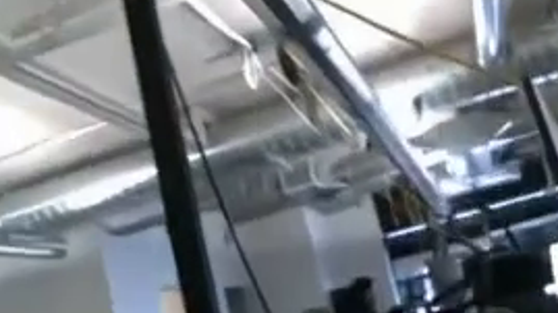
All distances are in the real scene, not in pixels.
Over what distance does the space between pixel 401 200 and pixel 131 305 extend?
232.1 cm

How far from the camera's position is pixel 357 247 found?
520.5cm

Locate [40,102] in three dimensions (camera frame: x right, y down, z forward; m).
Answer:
(-1.404, -0.309, 4.219)

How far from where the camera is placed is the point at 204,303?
793 mm

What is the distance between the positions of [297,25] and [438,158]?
255.2 cm

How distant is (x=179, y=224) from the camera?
809 millimetres

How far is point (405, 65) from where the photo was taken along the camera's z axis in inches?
176.10

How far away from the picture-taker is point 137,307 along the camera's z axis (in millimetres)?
5464

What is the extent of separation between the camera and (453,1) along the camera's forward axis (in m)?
3.862

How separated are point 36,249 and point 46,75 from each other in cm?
236.9

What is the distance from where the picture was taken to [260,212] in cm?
534.8

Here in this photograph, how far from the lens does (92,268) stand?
5.594 meters

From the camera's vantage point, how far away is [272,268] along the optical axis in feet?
17.357

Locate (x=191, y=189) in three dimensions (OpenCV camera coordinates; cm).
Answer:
(-10.3, 4.2, 83.1)

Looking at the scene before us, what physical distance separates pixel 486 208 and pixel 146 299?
2.804 metres

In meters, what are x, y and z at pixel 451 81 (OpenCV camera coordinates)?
(1.253, -0.538, 4.836)

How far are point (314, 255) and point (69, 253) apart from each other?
2.028m
